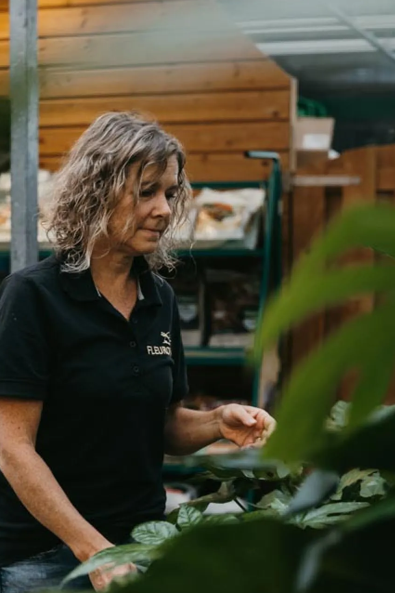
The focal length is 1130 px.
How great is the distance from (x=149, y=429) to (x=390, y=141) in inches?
320

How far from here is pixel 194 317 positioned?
494 centimetres

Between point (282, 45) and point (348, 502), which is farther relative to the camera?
point (282, 45)

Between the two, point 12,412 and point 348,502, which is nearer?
point 348,502

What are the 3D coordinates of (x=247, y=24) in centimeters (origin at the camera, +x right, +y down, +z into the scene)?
(2, -11, 47)

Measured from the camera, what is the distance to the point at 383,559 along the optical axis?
42 cm

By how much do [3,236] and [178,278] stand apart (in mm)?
804

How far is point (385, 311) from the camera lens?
0.34m

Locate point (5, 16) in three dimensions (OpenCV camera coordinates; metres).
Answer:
(-0.92, -1.35, 5.51)

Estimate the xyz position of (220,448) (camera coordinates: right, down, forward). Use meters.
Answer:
(0.09, 0.61, 4.54)

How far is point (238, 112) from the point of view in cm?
533

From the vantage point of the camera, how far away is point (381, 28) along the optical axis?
48 centimetres

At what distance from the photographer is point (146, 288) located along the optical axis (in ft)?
6.83

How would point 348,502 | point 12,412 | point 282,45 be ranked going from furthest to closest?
point 282,45 > point 12,412 > point 348,502

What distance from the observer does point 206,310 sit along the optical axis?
4947 mm

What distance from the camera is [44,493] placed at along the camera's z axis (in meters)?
1.76

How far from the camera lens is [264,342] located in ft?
1.11

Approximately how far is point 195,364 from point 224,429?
3.03 metres

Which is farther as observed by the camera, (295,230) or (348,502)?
(295,230)

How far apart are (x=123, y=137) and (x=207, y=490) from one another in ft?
7.27

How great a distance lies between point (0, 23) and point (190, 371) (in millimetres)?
1942

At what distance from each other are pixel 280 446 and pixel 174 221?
189 centimetres

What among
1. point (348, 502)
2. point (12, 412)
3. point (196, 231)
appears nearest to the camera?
point (348, 502)
